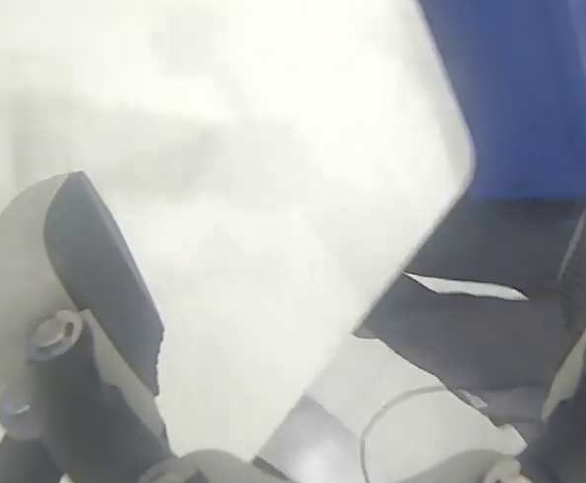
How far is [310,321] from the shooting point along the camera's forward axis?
1.456ft

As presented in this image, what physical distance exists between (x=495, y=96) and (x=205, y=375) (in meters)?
0.48

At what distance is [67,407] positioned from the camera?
0.07 m

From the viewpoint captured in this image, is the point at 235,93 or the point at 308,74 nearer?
the point at 235,93

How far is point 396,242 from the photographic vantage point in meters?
0.51

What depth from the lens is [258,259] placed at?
40.7 centimetres

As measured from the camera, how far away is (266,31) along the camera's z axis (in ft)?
1.30

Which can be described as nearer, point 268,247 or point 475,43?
point 268,247

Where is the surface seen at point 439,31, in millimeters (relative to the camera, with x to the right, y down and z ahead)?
(189, -273, 571)

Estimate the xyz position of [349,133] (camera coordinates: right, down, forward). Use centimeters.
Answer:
(5.6, -10.8, 46.0)

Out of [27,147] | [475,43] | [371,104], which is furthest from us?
[475,43]

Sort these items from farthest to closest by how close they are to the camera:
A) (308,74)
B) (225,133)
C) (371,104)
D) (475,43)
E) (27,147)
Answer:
(475,43) → (371,104) → (308,74) → (225,133) → (27,147)

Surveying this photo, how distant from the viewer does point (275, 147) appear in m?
0.41

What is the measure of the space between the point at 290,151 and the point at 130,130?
0.453 feet

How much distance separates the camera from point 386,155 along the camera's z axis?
0.49 meters

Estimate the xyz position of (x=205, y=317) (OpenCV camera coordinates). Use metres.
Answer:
(-0.067, 0.058, 0.383)

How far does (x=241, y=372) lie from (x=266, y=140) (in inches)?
7.63

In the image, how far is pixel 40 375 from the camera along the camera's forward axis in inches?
2.97

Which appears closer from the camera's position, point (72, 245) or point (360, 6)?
point (72, 245)

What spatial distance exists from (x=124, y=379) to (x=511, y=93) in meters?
0.61

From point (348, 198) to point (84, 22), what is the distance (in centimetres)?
26.7

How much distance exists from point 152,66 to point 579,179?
1.749ft

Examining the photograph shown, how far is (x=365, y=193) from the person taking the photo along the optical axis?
0.48 meters
